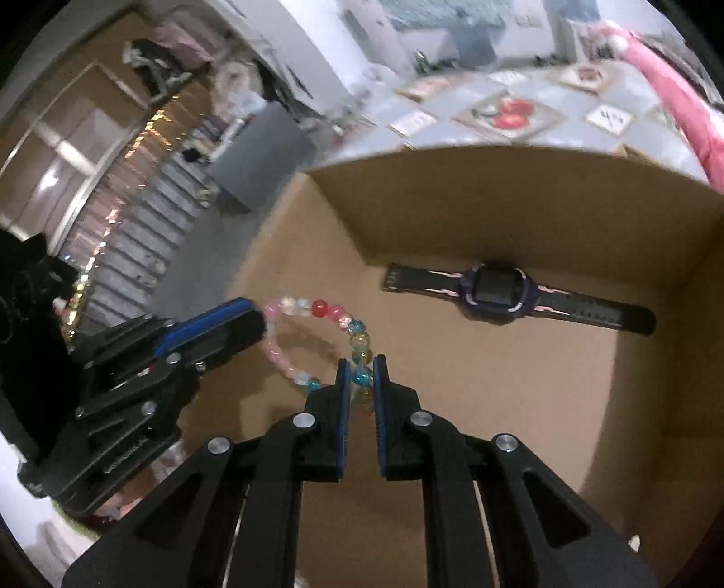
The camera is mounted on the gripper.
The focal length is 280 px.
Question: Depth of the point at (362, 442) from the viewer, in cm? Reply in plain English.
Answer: The camera is separated from the point at (362, 442) by 19.8 centimetres.

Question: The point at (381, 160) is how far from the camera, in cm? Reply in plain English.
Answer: The point at (381, 160) sits 16.1 centimetres from the camera.

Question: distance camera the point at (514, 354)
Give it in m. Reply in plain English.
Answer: The distance between the lens and the point at (514, 354) is 0.171 metres.

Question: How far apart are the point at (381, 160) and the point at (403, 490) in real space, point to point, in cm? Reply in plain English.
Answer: The point at (403, 490) lies at a distance from the point at (381, 160) of about 23.0 centimetres.

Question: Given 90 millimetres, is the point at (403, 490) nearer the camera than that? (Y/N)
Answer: N

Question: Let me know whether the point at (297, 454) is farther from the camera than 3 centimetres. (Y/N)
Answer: Y

